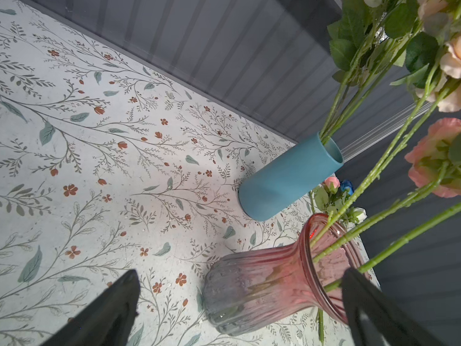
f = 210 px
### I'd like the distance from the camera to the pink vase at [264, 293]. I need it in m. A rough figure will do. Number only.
0.24

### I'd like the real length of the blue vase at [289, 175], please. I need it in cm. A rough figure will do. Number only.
22

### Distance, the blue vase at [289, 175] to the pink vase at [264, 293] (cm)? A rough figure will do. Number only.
19

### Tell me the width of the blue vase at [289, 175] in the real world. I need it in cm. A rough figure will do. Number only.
8

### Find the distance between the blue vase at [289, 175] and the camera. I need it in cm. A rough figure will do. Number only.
37

